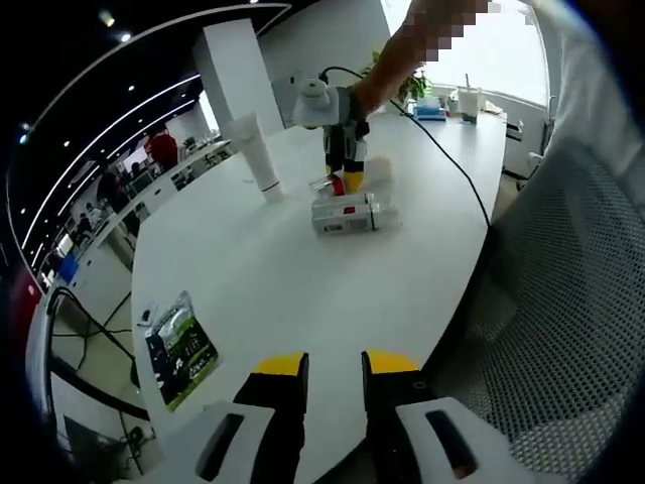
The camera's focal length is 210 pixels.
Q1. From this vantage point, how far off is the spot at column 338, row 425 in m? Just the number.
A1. 0.132

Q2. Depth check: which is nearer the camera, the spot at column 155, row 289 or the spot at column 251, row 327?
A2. spot at column 251, row 327

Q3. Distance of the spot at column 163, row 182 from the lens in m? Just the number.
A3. 1.606

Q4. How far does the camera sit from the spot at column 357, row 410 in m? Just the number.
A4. 0.138

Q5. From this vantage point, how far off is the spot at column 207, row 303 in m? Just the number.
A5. 0.257

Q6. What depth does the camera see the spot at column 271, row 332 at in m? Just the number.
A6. 0.208

